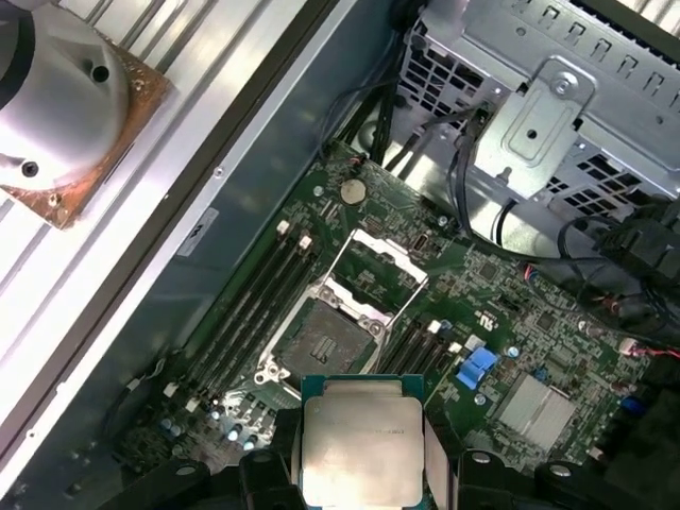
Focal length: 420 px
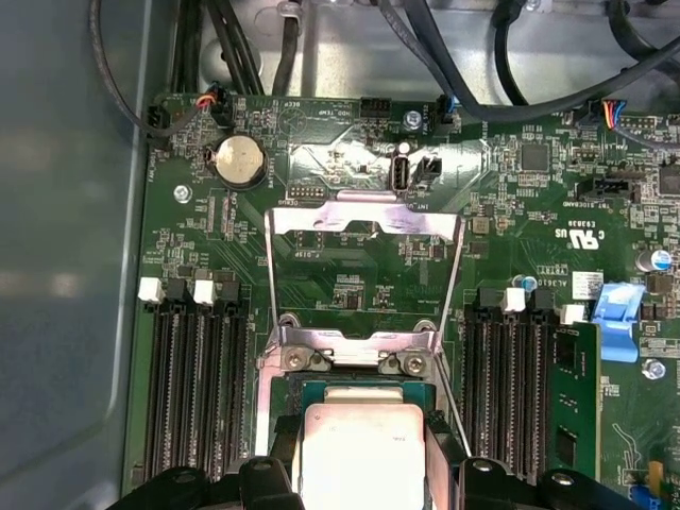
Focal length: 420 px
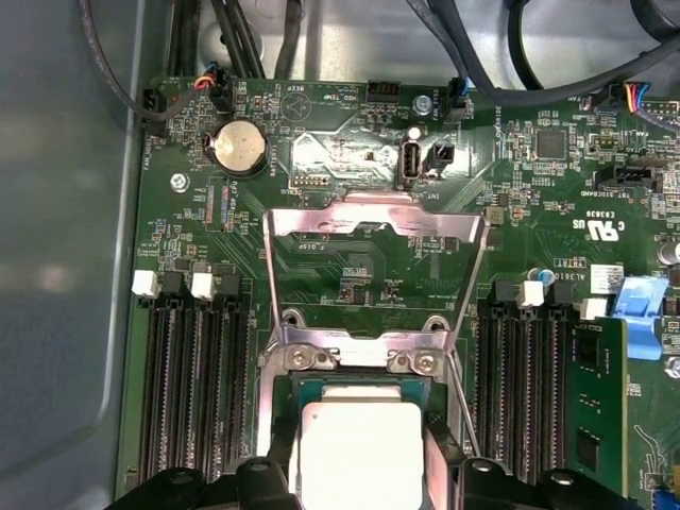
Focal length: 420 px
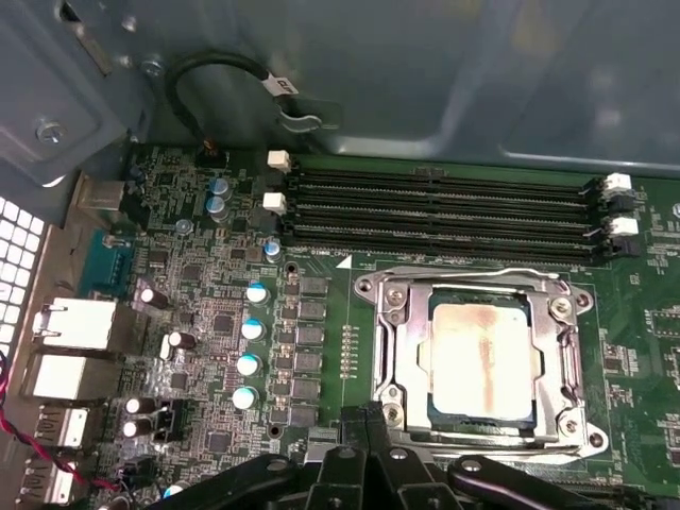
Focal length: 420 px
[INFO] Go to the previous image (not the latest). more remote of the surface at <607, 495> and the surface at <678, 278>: the surface at <678, 278>
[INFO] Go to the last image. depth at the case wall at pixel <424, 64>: 14.7 centimeters
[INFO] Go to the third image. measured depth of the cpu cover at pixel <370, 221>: 16.3 centimeters
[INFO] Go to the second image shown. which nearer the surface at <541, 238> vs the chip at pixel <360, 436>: the chip at pixel <360, 436>
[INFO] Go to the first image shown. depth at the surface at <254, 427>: 32.0 centimeters
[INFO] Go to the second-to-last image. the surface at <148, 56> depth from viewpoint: 16.9 centimeters
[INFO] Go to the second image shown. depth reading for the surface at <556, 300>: 17.1 centimeters
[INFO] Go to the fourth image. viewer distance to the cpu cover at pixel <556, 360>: 16.7 centimeters
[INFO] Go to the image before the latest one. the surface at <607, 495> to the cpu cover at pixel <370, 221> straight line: 10.8 centimeters
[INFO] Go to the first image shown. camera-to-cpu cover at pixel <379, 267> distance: 33.0 centimeters
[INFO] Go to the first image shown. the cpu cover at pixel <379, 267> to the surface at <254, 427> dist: 15.6 centimeters
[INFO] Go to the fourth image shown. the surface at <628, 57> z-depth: 13.5 centimeters
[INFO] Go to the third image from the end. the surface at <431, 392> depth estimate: 16.2 centimeters
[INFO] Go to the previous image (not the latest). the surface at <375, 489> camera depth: 14.0 centimeters
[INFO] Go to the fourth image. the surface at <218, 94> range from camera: 16.4 centimeters
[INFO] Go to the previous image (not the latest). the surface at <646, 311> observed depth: 15.7 centimeters
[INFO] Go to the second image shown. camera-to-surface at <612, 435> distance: 16.7 centimeters
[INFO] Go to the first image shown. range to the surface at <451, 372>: 32.3 centimeters
